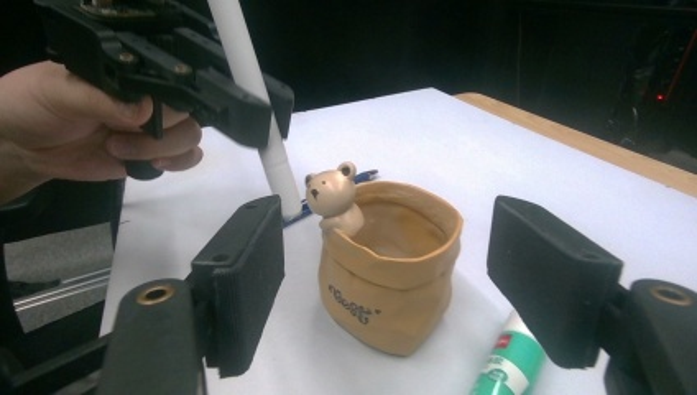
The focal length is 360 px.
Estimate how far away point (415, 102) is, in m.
0.594
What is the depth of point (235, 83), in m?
0.161
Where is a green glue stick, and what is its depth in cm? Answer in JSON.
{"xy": [507, 377], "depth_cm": 17.3}
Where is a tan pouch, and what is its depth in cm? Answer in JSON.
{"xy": [385, 267], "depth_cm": 17.3}
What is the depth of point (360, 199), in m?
0.230
